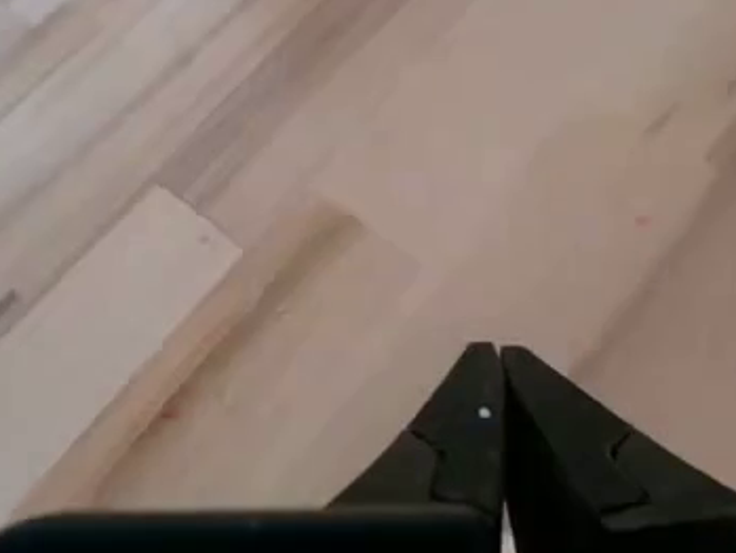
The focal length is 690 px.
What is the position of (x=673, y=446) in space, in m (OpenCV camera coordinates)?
(0.069, 0.038, 0.147)

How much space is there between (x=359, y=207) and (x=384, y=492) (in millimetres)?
137

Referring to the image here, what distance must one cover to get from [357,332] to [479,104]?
0.08m

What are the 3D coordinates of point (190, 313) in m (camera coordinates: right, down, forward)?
(-0.048, 0.010, 0.195)

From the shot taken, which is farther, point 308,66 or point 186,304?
point 308,66

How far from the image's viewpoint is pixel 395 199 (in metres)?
0.19

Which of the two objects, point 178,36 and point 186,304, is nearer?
point 186,304

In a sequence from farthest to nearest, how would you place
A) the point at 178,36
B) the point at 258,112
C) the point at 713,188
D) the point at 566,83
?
the point at 178,36 > the point at 258,112 > the point at 566,83 > the point at 713,188

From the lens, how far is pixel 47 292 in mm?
211

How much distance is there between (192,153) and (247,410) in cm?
8.6

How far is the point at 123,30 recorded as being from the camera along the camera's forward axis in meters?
0.25

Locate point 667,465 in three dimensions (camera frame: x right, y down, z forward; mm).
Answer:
(29, 19, 64)

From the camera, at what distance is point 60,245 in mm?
217

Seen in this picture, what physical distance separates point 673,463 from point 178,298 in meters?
0.16

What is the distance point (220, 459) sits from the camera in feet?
0.58

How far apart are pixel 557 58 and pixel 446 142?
4.3 cm

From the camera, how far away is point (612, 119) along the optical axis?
0.603 ft

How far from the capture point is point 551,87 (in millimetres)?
193

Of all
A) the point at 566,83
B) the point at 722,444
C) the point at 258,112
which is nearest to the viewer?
the point at 722,444

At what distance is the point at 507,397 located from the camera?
8.5 cm

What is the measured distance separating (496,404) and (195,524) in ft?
0.17

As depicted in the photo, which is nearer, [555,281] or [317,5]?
[555,281]

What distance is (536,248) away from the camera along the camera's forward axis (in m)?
0.17
